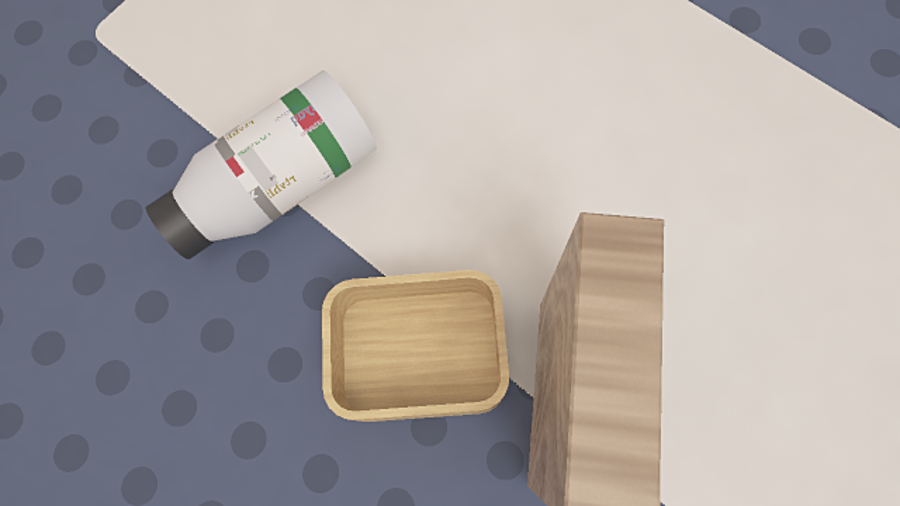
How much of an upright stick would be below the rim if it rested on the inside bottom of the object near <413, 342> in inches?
~1.1 inches
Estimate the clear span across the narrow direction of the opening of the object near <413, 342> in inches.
~2.0 inches
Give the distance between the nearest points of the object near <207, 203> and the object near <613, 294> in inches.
~4.1 inches
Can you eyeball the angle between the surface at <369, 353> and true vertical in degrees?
~90 deg
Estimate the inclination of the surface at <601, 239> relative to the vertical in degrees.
~90 deg
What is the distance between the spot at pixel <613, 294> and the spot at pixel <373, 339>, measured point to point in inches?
~5.8 inches
